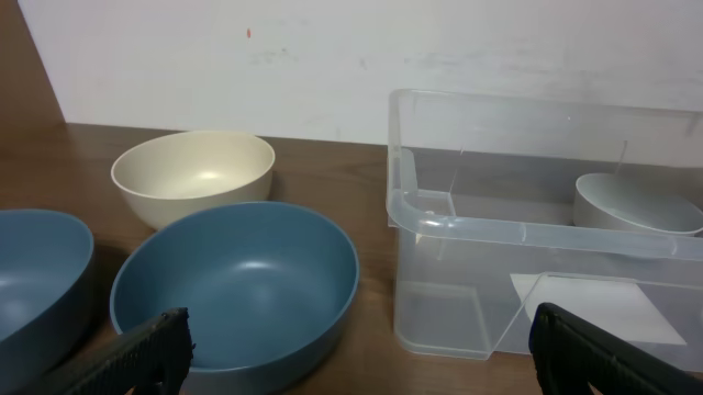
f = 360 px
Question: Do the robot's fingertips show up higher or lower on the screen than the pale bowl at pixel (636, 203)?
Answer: Lower

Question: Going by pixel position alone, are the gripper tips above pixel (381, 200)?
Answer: No

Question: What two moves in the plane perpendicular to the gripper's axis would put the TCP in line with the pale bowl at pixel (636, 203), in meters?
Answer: Right by 0.31m and down by 0.10m

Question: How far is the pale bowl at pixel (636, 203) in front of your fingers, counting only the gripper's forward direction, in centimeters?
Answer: 27cm

